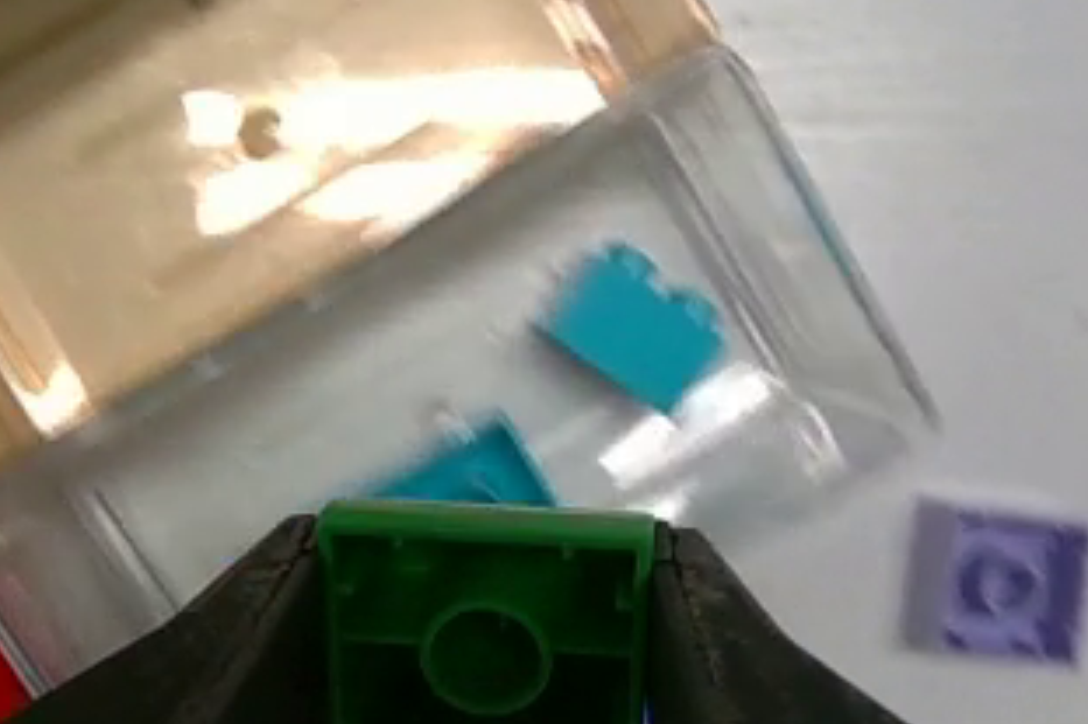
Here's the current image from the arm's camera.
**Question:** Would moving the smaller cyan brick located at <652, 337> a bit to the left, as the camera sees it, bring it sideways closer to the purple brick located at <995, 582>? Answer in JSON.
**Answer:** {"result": "no"}

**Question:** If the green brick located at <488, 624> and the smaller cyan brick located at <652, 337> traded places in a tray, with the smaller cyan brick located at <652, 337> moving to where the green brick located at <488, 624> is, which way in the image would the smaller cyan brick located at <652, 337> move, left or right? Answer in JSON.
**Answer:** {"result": "left"}

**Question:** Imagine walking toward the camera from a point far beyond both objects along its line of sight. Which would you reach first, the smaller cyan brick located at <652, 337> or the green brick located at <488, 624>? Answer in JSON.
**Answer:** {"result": "the smaller cyan brick"}

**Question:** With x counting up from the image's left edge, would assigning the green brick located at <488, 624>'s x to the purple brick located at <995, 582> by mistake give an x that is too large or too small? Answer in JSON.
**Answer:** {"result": "too small"}

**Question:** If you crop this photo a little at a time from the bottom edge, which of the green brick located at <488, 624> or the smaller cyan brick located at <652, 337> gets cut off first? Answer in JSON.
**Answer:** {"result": "the green brick"}

